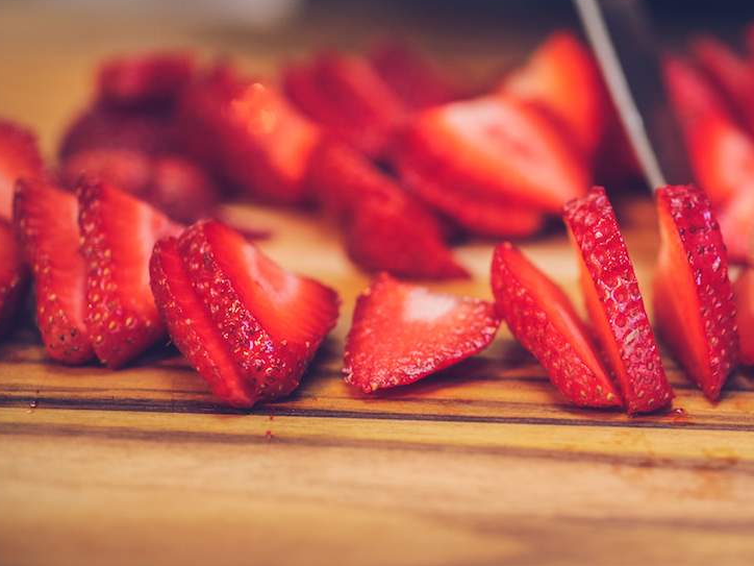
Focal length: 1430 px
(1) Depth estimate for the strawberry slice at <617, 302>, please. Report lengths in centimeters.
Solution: Approximately 22.9 centimeters.
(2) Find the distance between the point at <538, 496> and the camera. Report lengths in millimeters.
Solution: Approximately 218 millimeters.
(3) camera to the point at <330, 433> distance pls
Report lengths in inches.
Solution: Approximately 9.1 inches.
